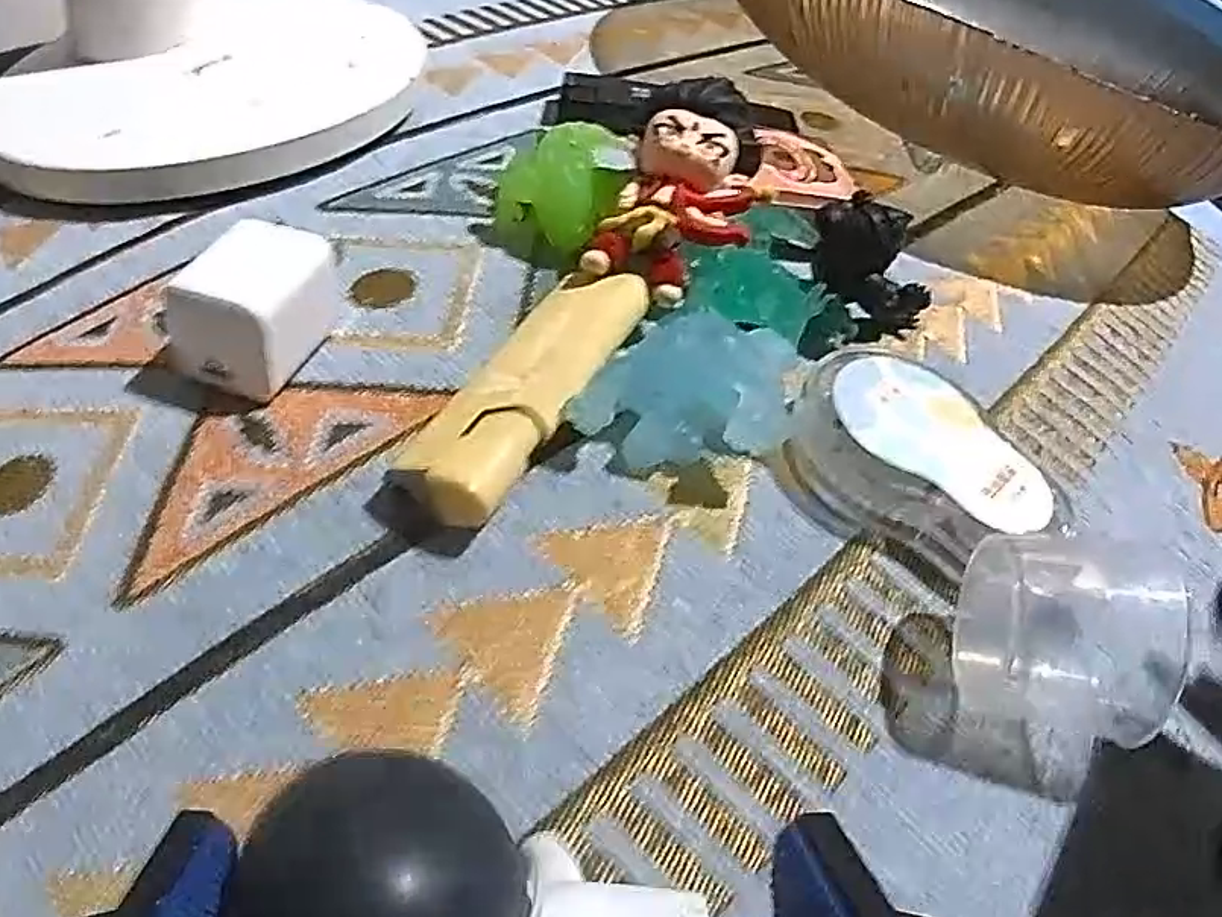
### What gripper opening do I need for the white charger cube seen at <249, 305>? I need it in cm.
4.0 cm.

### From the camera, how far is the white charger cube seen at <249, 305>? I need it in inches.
6.9 in.

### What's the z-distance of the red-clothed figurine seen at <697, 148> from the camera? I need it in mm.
197 mm.

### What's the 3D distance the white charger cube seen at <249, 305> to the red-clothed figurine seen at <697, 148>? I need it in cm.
10.8 cm.

